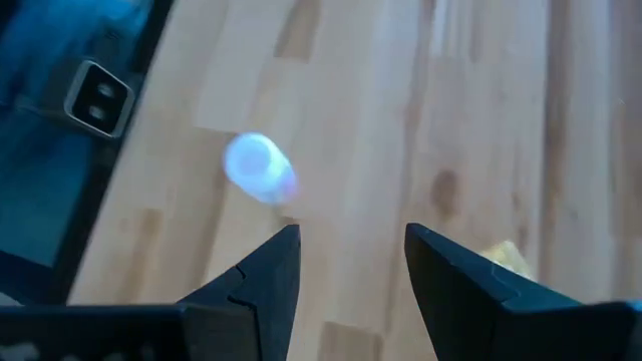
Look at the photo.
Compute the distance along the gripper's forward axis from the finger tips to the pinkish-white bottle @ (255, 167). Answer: That'd be 7.4 centimeters.
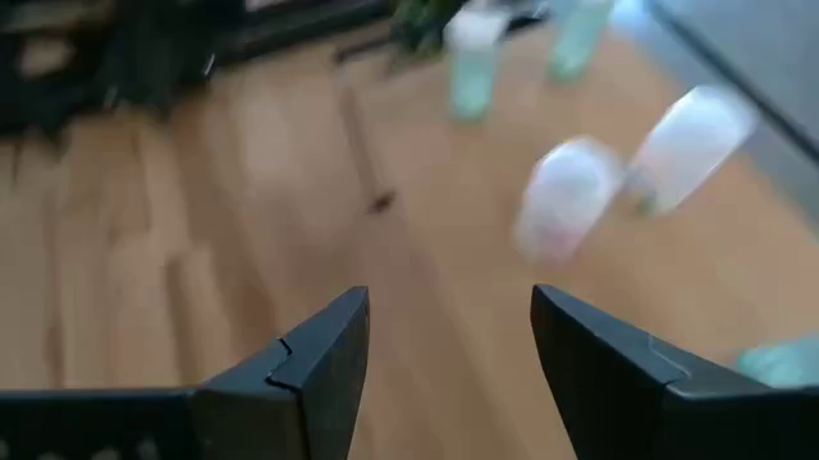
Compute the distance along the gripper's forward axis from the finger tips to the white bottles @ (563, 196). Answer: That'd be 7.0 centimeters.
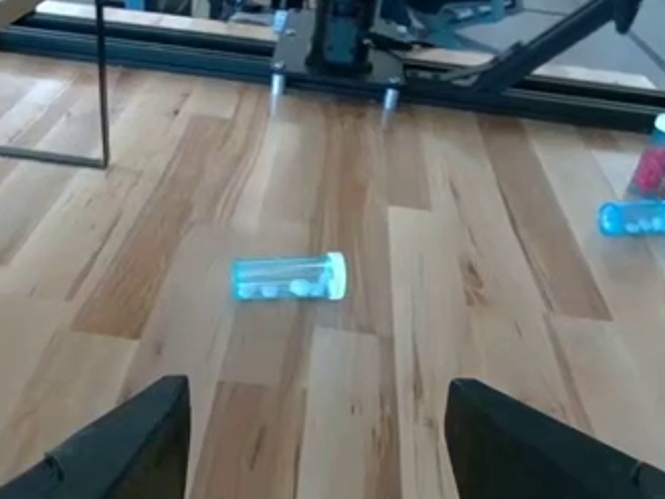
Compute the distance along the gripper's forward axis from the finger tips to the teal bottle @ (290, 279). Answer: That'd be 25.6 centimeters.
